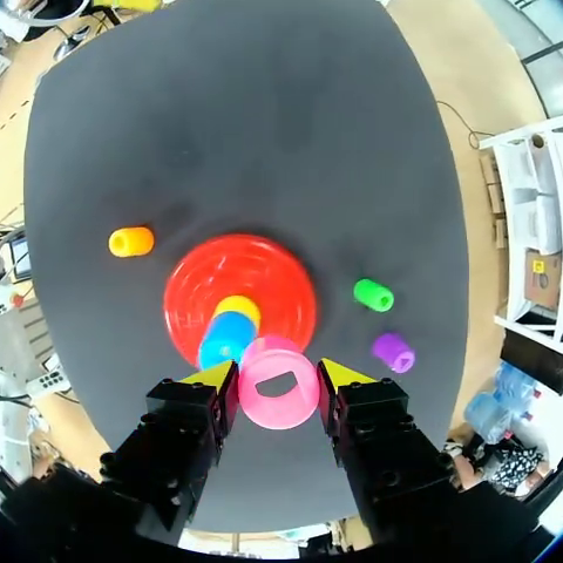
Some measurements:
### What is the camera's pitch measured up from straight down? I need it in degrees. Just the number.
12

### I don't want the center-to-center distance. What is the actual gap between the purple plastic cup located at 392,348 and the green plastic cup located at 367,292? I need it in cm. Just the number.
6

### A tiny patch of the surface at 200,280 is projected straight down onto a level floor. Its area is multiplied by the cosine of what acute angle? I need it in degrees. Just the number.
4

